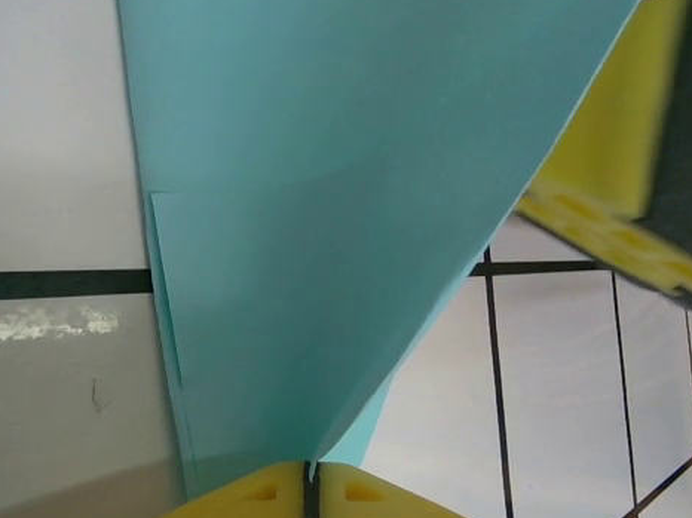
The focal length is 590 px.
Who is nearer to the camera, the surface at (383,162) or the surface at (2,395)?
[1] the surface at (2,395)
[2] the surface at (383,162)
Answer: 1
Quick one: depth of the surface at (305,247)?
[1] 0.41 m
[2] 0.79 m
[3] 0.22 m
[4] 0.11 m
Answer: 4
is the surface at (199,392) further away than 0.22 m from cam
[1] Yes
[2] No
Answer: 2
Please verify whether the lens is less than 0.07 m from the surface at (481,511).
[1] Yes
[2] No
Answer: 2
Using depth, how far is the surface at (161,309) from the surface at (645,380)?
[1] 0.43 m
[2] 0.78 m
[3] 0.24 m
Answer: 3
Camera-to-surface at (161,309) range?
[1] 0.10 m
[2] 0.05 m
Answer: 1
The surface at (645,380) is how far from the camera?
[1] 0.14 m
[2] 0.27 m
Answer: 2
